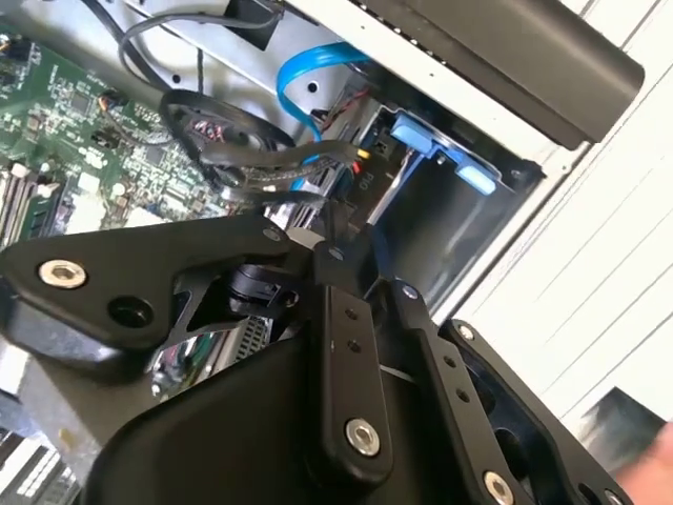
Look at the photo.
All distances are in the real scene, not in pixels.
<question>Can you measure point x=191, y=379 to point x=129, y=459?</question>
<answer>approx 280 mm</answer>
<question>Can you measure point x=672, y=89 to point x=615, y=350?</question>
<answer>approx 235 mm</answer>
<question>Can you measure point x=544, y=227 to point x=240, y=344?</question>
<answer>approx 263 mm</answer>
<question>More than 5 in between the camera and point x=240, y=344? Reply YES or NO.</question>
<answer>YES.</answer>
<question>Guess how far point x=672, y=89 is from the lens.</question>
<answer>The depth is 300 mm.</answer>
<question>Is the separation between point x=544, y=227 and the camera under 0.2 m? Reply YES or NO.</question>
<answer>NO.</answer>
